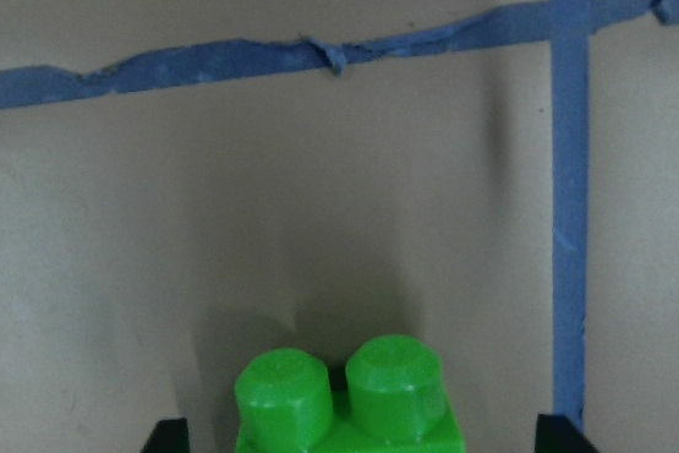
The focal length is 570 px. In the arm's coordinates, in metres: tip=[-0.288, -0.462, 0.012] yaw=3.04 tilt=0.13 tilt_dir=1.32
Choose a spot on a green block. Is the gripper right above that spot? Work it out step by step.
Green block: at (376, 451)
Where the gripper would land: (358, 430)
Offset right in the picture ≈ 0.005 m
Offset up in the picture ≈ 0.002 m
Picture right, in the arm's axes = (cos(yaw), sin(yaw)) = (cos(3.04), sin(3.04)) = (-0.995, 0.101)
Picture up, in the arm's axes = (-sin(yaw), cos(yaw)) = (-0.101, -0.995)
Move = offset right · picture right + offset up · picture up = 0.005 · (-0.995, 0.101) + 0.002 · (-0.101, -0.995) = (-0.005, -0.001) m
New position = tip + move = (-0.288, -0.462) + (-0.005, -0.001) = (-0.293, -0.463) m
Distance to move = √((-0.005)² + (-0.001)²) = 0.005 m
Lined up (within 0.02 m)? 0.005 < 0.02, so yes
